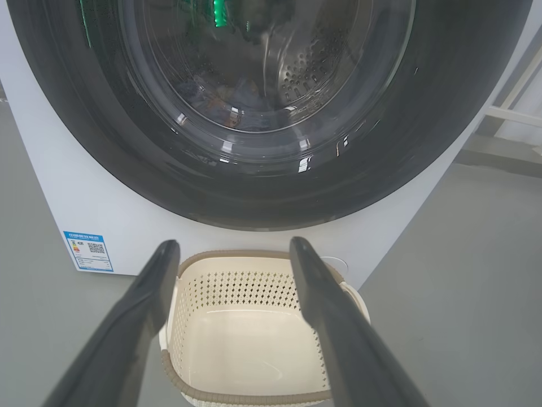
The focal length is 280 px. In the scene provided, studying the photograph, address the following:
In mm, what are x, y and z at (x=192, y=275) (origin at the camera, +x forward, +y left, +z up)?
(463, 133, -123)

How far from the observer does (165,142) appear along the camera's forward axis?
13.21 inches

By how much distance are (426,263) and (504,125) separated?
42.24 inches

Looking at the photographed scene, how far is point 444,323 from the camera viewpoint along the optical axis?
2.049 ft

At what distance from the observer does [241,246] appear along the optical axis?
49.0 cm

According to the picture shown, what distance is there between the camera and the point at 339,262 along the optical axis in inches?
21.27

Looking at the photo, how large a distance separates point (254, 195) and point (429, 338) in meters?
0.486

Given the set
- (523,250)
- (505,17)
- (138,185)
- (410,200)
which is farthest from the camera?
(523,250)

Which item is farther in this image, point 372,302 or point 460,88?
point 372,302

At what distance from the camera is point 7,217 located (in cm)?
57.4

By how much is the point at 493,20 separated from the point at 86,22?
15.19 inches

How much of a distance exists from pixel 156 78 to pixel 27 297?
18.58 inches

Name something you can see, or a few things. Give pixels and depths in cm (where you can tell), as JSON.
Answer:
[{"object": "steel drum", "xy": [313, 68]}, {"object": "blue label", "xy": [87, 251], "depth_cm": 46.8}]

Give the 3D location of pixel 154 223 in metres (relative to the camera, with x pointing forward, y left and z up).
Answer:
(0.434, 0.187, -0.033)

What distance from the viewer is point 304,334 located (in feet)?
1.763

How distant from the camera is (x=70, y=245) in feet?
1.496

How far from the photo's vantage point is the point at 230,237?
1.546 ft

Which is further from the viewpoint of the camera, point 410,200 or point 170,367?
point 410,200
